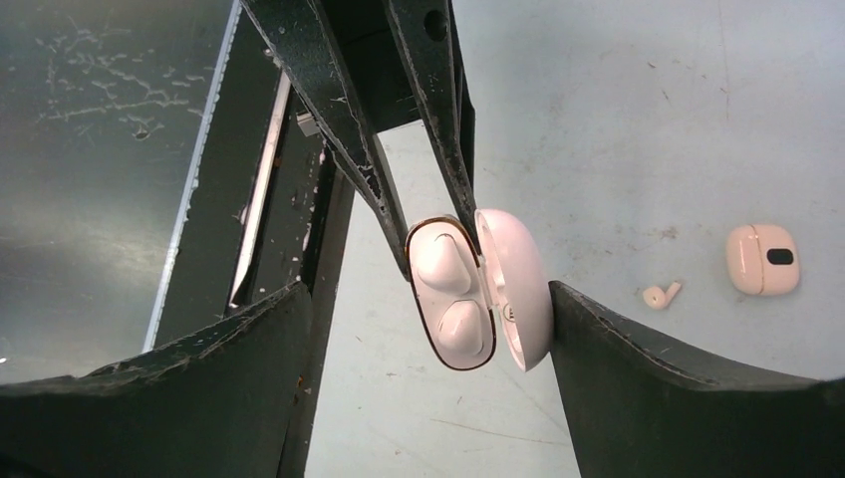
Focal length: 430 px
Prompt: Quick check: fingertips to the white earbud at 656,298, along the approach axis, how far?
Response: roughly 9.2 centimetres

Prompt: Which direction, left or right, aligns the end effector with the pinkish-tan case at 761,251?
Response: right

Prompt: How far is the pinkish-tan case beyond where the jaws currently end, along the gripper axis?
Response: roughly 11.1 centimetres

